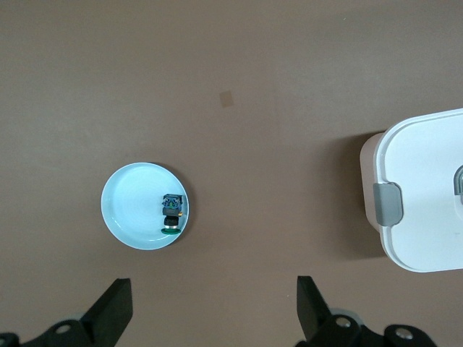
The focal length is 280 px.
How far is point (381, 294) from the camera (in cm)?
59.0
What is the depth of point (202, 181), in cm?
58.1
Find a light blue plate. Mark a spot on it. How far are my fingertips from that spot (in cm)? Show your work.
Where the fingertips would meet: pixel (216, 282), depth ≈ 16.4 cm
Light blue plate: pixel (134, 191), depth ≈ 58.9 cm
Forward = object depth - fingertip depth = 58.9 - 16.4 = 42.5 cm
Right of the fingertips ≈ -19.9 cm
Down from the fingertips ≈ -3.0 cm
Distance = √(forward² + right² + down²) = √(42.5² + (-19.9)² + (-3.0)²) = 47.0 cm
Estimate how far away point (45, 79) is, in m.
0.570
